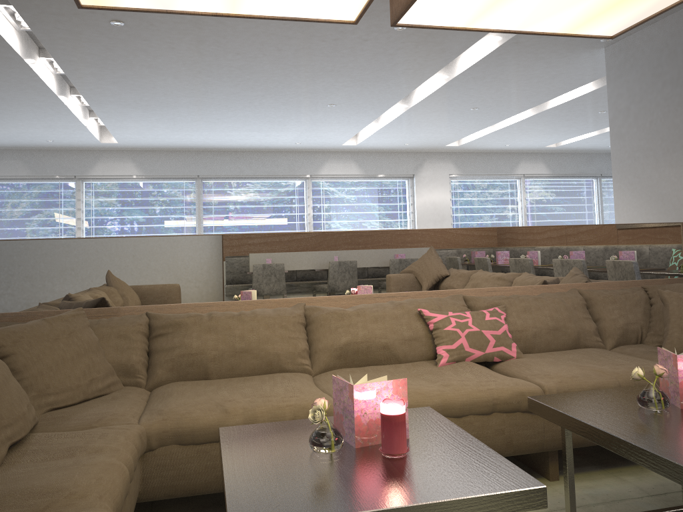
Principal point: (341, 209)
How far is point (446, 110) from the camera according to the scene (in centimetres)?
696

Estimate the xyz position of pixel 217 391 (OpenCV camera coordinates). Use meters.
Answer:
(-0.47, 0.68, 2.22)

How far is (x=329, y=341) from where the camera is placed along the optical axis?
8.42ft

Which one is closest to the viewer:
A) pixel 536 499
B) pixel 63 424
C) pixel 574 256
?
pixel 536 499

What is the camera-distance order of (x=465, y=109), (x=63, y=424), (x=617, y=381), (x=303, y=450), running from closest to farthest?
(x=303, y=450) → (x=63, y=424) → (x=617, y=381) → (x=465, y=109)

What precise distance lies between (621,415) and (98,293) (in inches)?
85.2

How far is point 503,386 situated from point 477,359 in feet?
1.22

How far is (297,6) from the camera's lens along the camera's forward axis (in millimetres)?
2389

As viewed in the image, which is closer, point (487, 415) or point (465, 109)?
point (487, 415)

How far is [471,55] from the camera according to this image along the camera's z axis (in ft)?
17.2

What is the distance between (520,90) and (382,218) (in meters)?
4.22

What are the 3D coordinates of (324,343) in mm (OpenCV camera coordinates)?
(-74, 581, 2569)

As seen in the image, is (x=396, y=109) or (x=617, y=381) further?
(x=396, y=109)

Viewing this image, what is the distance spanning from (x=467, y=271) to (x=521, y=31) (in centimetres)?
122

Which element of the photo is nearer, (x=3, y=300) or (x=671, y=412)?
(x=671, y=412)

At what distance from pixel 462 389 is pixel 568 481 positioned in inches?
18.3

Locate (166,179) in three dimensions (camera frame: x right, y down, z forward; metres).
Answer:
(-2.71, -0.47, 9.12)

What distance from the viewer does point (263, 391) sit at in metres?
2.20

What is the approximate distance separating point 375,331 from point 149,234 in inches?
283

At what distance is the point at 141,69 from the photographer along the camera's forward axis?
16.6 feet

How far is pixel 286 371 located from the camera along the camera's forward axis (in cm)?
250

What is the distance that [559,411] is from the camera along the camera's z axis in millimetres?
1780

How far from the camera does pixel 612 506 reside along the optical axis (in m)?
2.04
